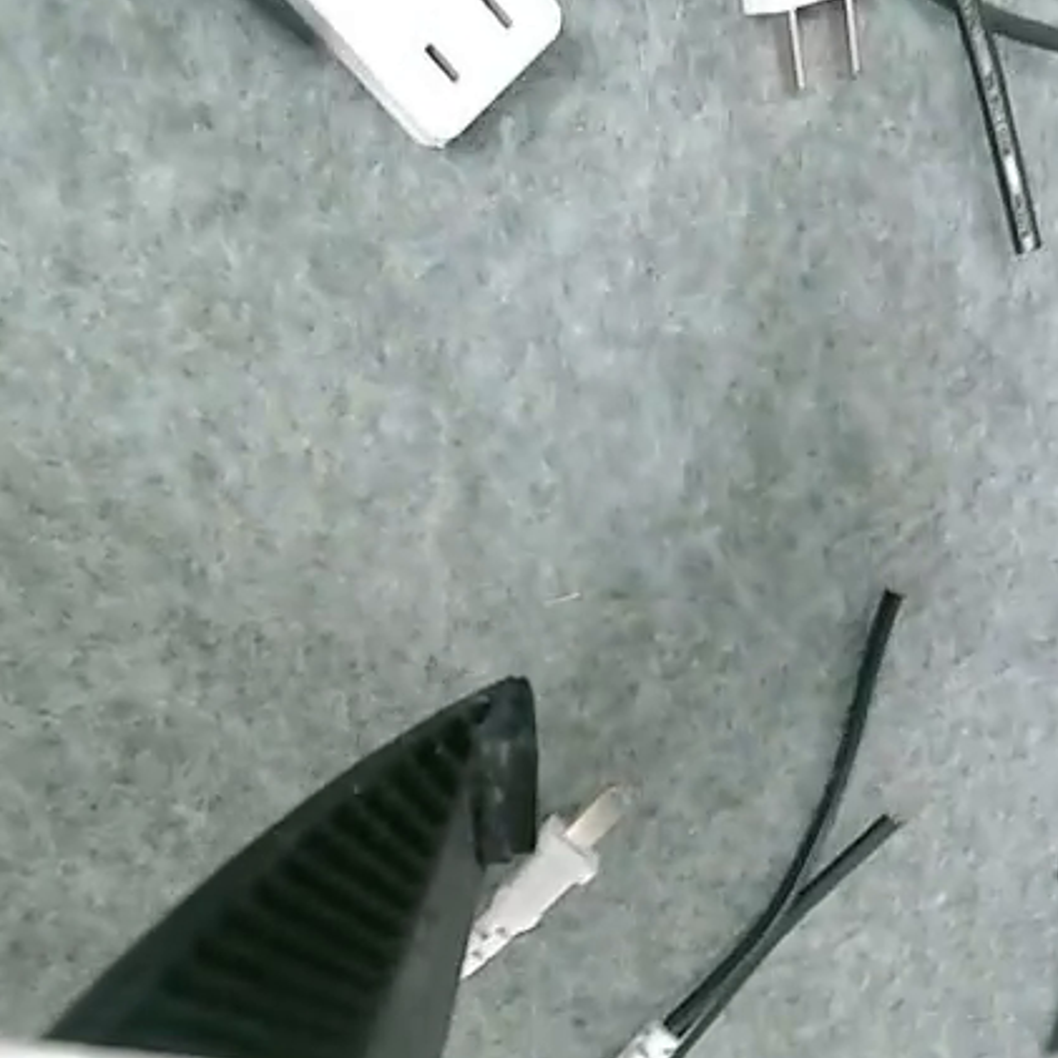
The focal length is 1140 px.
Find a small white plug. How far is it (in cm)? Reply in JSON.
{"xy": [564, 860], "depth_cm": 26.1}
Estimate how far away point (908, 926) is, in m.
0.326
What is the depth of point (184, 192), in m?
0.195
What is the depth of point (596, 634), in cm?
25.6
